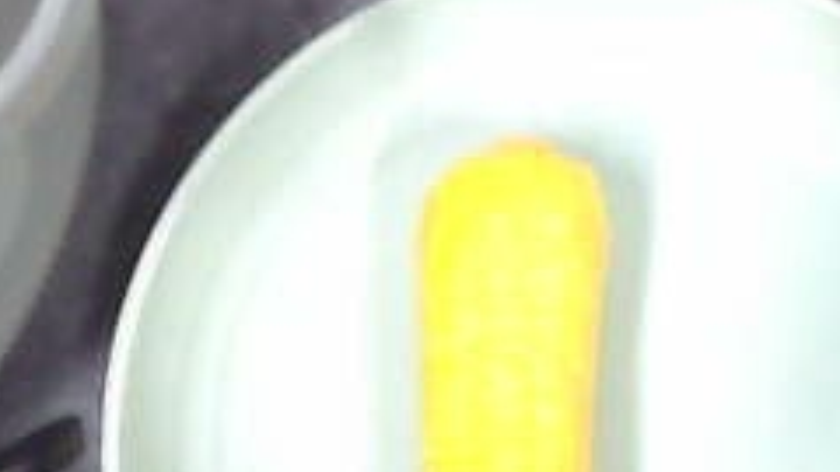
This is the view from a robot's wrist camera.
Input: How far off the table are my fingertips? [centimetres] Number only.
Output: 20.9
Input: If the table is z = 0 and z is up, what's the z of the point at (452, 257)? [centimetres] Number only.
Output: 4.1
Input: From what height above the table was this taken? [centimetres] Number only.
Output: 34.3
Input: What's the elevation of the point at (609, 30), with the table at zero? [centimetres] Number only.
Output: 1.6
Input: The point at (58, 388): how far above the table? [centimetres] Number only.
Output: 0.0
